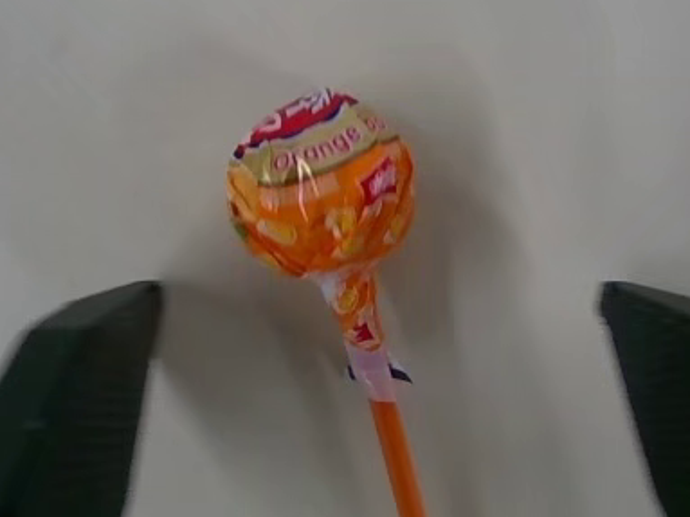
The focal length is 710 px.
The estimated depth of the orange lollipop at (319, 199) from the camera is 8.9cm.
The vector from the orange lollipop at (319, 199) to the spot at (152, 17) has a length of 4.0cm.
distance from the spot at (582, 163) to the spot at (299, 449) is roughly 6.3cm
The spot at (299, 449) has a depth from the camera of 11.2cm.
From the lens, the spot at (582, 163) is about 10.9cm away.
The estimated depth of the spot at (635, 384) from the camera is 9.6cm.
